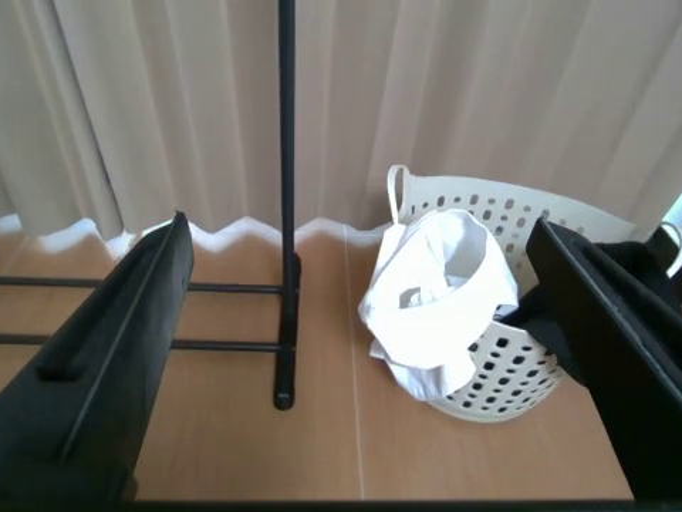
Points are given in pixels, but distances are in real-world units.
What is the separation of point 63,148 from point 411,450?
3.291ft

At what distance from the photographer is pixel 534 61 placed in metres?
0.987

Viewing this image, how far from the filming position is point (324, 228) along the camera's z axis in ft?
4.289

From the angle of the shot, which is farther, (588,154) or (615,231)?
(588,154)

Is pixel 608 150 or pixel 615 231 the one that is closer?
pixel 615 231

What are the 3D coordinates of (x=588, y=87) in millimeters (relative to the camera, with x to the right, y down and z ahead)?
(550, -374, 1037)

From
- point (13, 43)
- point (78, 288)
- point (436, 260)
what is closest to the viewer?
point (436, 260)

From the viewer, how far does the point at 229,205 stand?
1210 millimetres

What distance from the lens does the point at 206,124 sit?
1031 mm

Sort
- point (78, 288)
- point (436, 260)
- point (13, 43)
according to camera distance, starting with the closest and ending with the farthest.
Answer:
point (436, 260) → point (13, 43) → point (78, 288)

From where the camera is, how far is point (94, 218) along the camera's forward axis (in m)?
1.134

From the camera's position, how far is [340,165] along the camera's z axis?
1169 millimetres

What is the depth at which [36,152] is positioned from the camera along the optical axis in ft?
3.412

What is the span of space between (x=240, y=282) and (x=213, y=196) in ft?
0.740

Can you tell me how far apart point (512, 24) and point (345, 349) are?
749mm

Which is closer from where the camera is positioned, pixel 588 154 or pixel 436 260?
pixel 436 260

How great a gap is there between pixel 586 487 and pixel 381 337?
52.5cm

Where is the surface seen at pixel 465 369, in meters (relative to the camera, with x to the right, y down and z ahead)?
(0.183, 0.167, 0.689)

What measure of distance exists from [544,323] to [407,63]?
607mm

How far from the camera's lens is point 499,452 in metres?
0.875

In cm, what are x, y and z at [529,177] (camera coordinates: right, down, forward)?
(48.2, -20.2, 119.9)

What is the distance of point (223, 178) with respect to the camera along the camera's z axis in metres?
1.144

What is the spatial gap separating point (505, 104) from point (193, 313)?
855 millimetres
